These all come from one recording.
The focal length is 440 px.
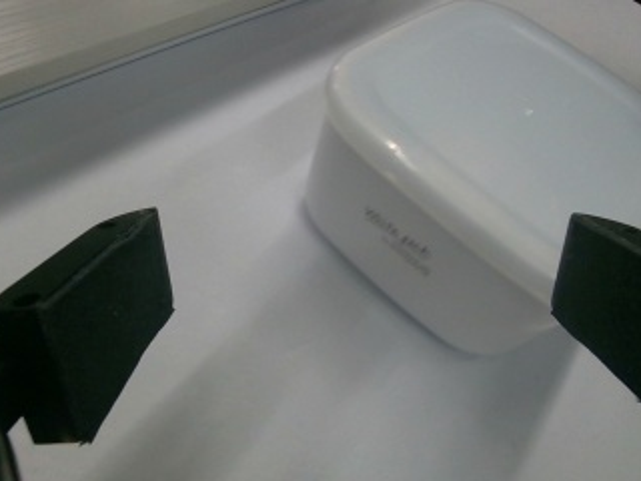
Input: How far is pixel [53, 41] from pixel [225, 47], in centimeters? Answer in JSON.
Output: {"estimate_cm": 8.0}
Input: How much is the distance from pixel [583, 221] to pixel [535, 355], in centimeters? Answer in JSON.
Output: {"estimate_cm": 10.6}
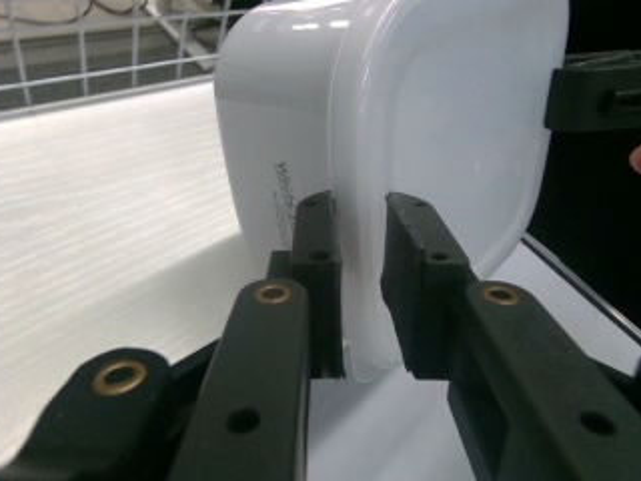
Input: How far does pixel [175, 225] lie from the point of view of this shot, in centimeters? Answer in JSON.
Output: {"estimate_cm": 41.6}
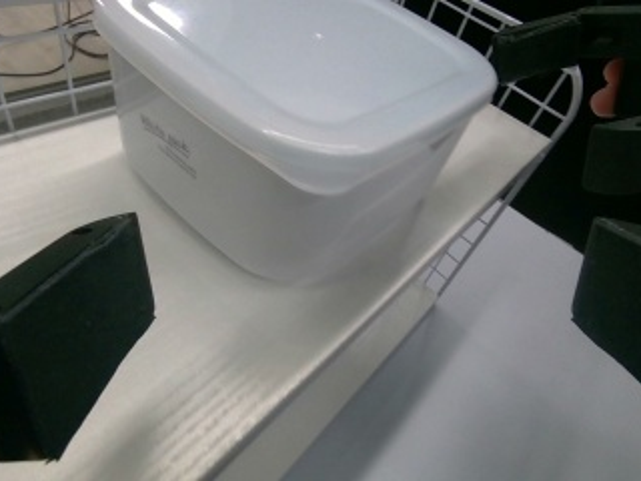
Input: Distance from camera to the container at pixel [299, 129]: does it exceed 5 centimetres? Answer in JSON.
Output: {"estimate": true}
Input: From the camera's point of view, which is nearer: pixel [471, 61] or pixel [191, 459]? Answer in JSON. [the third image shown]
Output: {"estimate": "pixel [191, 459]"}
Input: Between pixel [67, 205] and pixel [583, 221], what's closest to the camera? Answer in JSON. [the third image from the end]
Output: {"estimate": "pixel [583, 221]"}
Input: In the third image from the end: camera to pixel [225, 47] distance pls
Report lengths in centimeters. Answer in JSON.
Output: {"estimate_cm": 23.2}
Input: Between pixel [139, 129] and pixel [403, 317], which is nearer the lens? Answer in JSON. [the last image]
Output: {"estimate": "pixel [139, 129]"}
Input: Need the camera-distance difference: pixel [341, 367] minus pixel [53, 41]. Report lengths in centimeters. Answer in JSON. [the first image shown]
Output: {"estimate_cm": -3.6}
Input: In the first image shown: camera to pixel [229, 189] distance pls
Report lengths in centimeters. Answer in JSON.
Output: {"estimate_cm": 18.1}
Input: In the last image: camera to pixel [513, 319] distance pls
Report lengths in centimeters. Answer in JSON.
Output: {"estimate_cm": 44.3}
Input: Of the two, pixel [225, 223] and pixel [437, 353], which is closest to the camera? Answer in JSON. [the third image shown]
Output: {"estimate": "pixel [225, 223]"}
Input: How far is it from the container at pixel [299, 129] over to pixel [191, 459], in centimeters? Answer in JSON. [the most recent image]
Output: {"estimate_cm": 9.0}
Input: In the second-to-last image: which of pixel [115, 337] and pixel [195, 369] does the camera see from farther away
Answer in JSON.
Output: {"estimate": "pixel [115, 337]"}
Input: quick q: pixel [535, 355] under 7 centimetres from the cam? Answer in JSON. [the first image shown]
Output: {"estimate": false}
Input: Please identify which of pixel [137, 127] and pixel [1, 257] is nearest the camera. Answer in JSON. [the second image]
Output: {"estimate": "pixel [1, 257]"}
